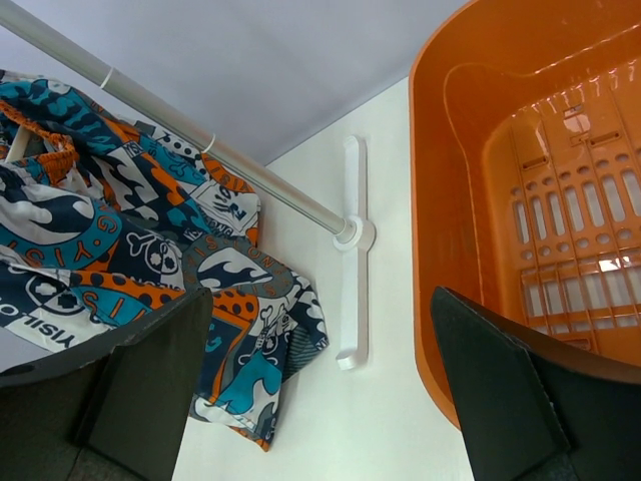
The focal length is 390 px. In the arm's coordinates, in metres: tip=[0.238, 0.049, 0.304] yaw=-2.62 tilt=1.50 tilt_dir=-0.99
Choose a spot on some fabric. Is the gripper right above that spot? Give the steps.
Fabric: at (121, 219)
Where the gripper would land: (541, 412)
Error right in the image ≈ -0.297 m
Error up in the image ≈ 0.197 m
Image right, in the arm's axes = (cos(yaw), sin(yaw)) = (cos(-2.62), sin(-2.62)) = (-0.867, -0.498)
Image up, in the arm's axes = (-sin(yaw), cos(yaw)) = (0.498, -0.867)
Move = error right × image right + error up × image up = -0.297 × (-0.867, -0.498) + 0.197 × (0.498, -0.867) = (0.356, -0.023) m
New position = tip + move = (0.238, 0.049) + (0.356, -0.023) = (0.594, 0.026) m
Distance to move = √(0.356² + (-0.023)²) = 0.357 m
Lined up (within 0.02 m)? 0.357 ≥ 0.02, so no
